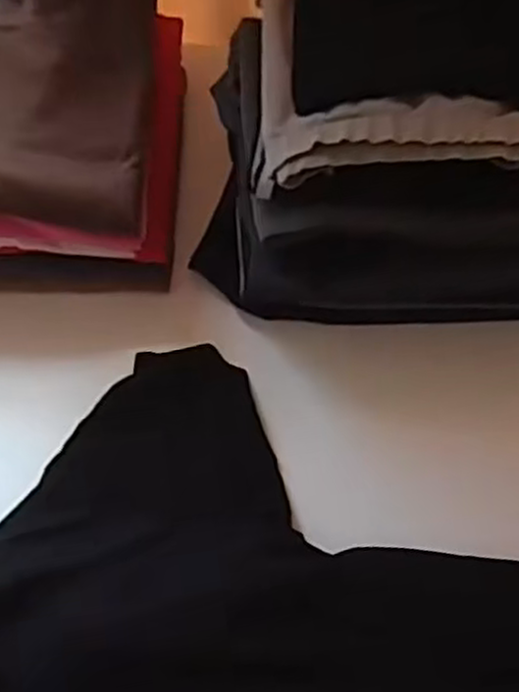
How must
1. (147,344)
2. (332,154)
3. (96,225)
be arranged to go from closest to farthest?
(332,154) → (96,225) → (147,344)

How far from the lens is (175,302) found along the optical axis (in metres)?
0.66

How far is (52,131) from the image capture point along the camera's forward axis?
583 millimetres

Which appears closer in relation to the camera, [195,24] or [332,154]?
[332,154]

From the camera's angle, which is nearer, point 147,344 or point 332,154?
point 332,154

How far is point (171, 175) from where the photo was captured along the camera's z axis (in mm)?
654

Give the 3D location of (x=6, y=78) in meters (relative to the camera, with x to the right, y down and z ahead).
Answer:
(-0.185, -0.191, 0.599)

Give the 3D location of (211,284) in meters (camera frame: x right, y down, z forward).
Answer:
(-0.039, -0.048, 0.652)

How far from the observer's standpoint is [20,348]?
0.66 metres

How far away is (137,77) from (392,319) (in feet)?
0.90

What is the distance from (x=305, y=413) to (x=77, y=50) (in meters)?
0.33

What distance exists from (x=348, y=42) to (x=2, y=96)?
0.26 meters

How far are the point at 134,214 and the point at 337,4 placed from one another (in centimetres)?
19.7

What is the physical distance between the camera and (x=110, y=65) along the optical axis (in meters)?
0.62

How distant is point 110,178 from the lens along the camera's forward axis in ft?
1.88

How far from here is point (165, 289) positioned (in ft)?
2.16

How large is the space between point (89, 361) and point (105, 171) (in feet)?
0.56

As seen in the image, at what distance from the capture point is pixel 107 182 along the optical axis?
1.871 ft

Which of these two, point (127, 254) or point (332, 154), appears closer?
point (332, 154)

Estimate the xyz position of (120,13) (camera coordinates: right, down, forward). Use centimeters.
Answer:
(-10.5, -25.1, 63.1)

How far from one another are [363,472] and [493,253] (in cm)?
20.0

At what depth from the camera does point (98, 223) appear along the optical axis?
569 millimetres

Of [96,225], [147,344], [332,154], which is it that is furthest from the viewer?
[147,344]
